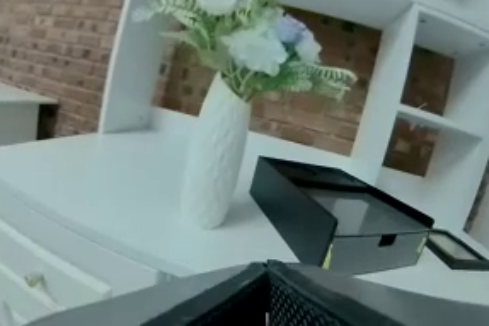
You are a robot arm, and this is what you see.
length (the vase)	17.4 cm
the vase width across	6.9 cm
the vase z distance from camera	30.0 cm
